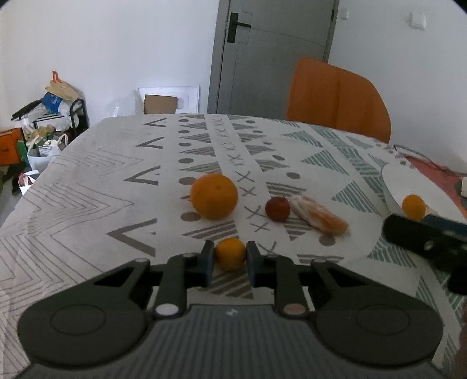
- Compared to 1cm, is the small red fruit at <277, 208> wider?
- Yes
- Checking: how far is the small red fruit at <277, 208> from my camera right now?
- 20.1cm
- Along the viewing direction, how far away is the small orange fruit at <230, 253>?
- 13.3cm
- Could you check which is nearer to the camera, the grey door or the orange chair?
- The orange chair
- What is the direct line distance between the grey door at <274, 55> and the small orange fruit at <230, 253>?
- 161.6cm
